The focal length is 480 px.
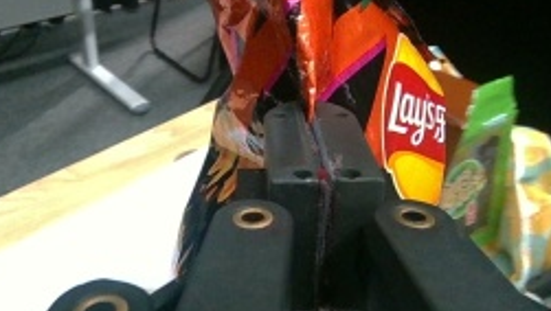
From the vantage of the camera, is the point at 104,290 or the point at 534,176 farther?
the point at 534,176

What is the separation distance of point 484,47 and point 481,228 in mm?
994

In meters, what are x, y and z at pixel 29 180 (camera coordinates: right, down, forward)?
(-0.683, 0.070, 1.300)

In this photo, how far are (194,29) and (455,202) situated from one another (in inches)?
77.69

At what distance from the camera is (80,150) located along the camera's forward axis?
1.425 m

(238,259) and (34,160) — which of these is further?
(34,160)

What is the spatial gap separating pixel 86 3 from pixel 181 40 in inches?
20.34

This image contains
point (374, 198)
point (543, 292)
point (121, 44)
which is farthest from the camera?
point (121, 44)

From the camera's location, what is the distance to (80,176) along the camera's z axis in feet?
1.584

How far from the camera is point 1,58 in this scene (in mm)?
1810

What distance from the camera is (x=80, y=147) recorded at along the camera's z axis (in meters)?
1.431

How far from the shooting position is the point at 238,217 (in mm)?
73

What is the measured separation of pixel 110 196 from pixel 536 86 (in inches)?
44.91

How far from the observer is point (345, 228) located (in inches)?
3.25

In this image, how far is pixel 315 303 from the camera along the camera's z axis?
89 mm

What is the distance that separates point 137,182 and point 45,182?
9.5 centimetres

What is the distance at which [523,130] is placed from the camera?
415 millimetres

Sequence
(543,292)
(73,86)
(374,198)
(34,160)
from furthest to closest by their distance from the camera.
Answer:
1. (73,86)
2. (34,160)
3. (543,292)
4. (374,198)

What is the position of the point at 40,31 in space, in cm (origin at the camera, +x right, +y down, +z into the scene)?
(-103.4, -54.6, 202.1)

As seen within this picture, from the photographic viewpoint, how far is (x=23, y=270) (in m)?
0.371

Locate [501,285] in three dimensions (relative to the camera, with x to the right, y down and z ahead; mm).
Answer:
(28, 16, 61)

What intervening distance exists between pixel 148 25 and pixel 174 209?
1899mm

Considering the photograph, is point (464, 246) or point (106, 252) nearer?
point (464, 246)
